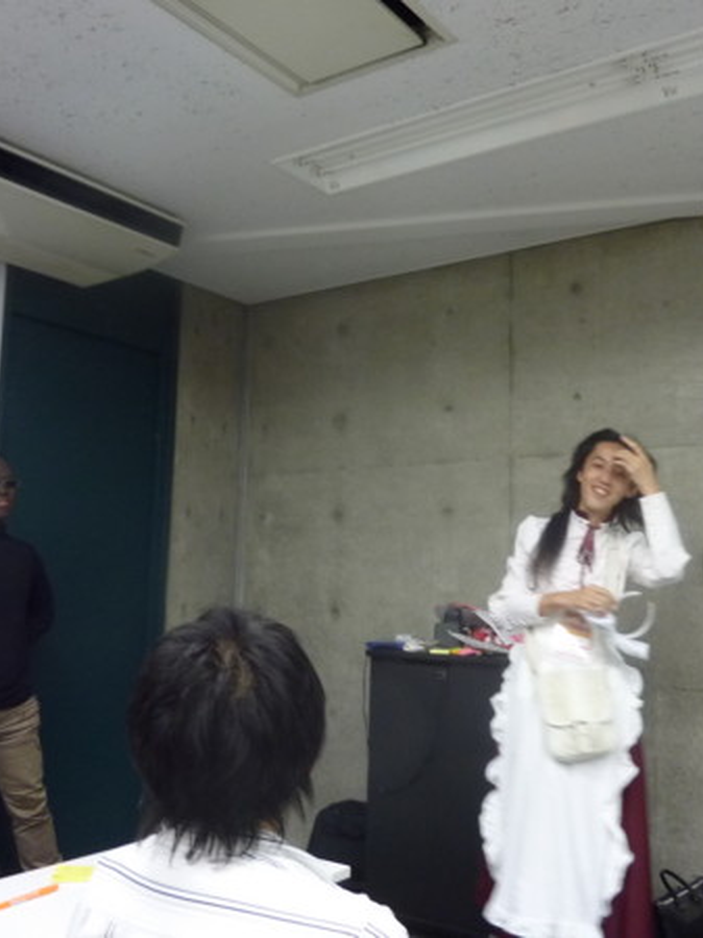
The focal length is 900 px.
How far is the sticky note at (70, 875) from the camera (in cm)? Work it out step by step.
Endpoints: (52, 875), (93, 872)
True size ≈ 8.3 cm
Size in the image = √((93 - 52)² + (875 - 872)²) = 41 px
Depth = focal length · true size / size in the image = 900 · 8.3 / 41 = 182.2 cm
